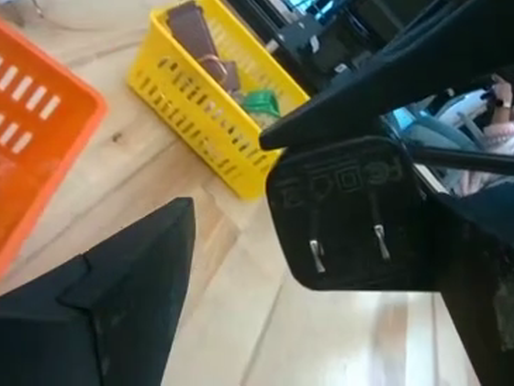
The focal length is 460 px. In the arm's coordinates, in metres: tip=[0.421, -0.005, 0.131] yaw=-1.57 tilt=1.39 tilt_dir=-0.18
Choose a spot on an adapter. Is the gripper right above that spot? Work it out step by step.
Adapter: pixel (361, 224)
Where the gripper would land: (314, 216)
Offset right in the image ≈ 0.005 m
Offset up in the image ≈ -0.006 m
Image right, in the arm's axes = (cos(yaw), sin(yaw)) = (cos(-1.57), sin(-1.57)) = (0.001, -1.000)
Image up, in the arm's axes = (-sin(yaw), cos(yaw)) = (1.000, 0.001)
Move = offset right × image right + offset up × image up = 0.005 × (0.001, -1.000) + (-0.006) × (1.000, 0.001) = (-0.006, -0.005) m
Goal = tip + move = (0.421, -0.005) + (-0.006, -0.005) = (0.415, -0.010) m
Distance to move = √((-0.006)² + (-0.005)²) = 0.008 m
Lined up (within 0.02 m)? 0.008 < 0.02, so yes
